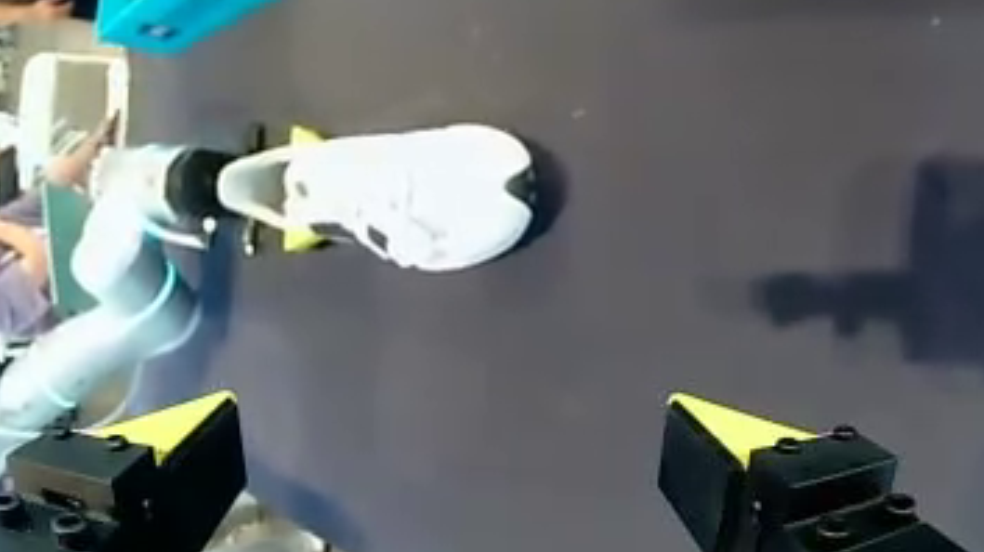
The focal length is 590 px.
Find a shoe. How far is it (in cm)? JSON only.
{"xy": [436, 202], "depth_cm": 40.3}
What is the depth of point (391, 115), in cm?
53.3
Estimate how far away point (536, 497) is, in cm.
42.2
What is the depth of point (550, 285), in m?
0.424
